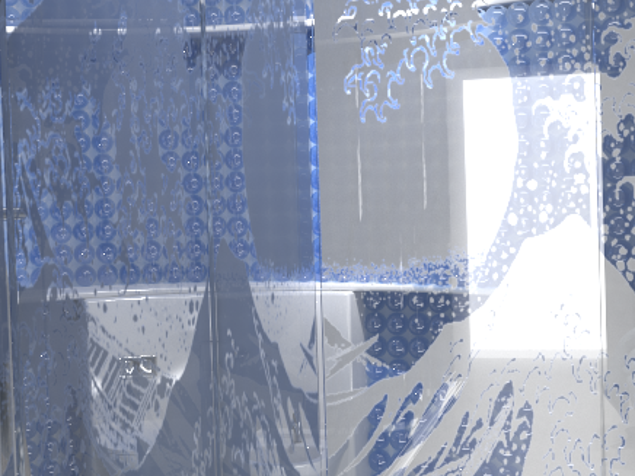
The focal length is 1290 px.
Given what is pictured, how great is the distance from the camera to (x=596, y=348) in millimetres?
4056

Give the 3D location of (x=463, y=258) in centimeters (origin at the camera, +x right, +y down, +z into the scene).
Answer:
(46, 6, 413)

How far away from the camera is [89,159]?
2.54 meters

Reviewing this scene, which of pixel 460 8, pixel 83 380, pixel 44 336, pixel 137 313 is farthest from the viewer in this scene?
pixel 460 8

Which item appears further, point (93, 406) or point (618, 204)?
point (618, 204)

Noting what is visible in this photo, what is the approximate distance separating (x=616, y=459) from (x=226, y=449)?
140 centimetres

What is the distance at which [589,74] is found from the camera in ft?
13.2

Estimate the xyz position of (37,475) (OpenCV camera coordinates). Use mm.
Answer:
(-501, 424, 2285)

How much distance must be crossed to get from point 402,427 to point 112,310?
1.77m

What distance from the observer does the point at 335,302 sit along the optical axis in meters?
4.23

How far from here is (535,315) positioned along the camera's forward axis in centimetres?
409

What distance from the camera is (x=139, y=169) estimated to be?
281 cm

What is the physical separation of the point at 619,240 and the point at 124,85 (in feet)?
6.25

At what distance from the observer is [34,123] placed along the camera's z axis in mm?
2298

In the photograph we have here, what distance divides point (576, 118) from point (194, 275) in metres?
1.47

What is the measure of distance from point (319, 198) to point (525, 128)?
2.26ft

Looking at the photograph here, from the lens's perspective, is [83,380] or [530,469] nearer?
[83,380]

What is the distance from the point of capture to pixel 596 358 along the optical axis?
13.3 feet

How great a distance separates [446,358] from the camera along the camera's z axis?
4161mm

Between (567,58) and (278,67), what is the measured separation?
0.89 metres

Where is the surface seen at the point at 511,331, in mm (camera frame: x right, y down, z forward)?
(608, 292, 4113)

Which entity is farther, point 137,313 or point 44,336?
point 137,313

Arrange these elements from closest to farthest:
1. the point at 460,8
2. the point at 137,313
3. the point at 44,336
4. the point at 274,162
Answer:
1. the point at 44,336
2. the point at 137,313
3. the point at 274,162
4. the point at 460,8
